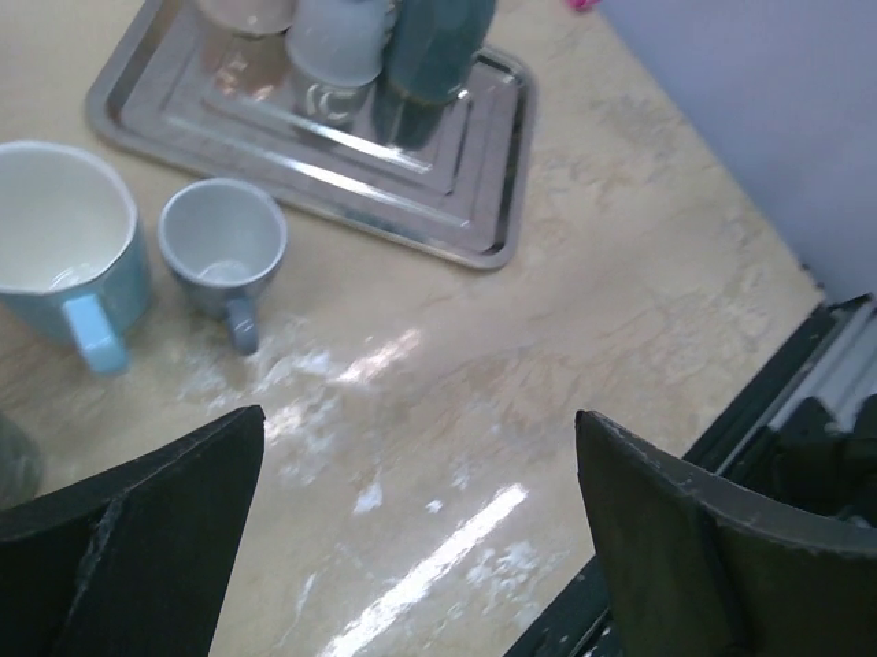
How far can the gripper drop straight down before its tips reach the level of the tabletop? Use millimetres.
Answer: 237
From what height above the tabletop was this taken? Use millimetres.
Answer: 378
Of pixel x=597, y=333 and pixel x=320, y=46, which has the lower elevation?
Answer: pixel x=597, y=333
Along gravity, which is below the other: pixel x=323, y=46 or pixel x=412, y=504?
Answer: pixel x=412, y=504
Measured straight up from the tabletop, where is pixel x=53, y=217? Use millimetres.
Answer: 70
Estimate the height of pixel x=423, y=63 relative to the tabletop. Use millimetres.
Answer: 43
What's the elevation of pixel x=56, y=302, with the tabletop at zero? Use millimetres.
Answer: 99
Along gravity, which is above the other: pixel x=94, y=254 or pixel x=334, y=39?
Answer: pixel x=334, y=39
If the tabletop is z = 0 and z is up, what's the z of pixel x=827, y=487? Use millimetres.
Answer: 65
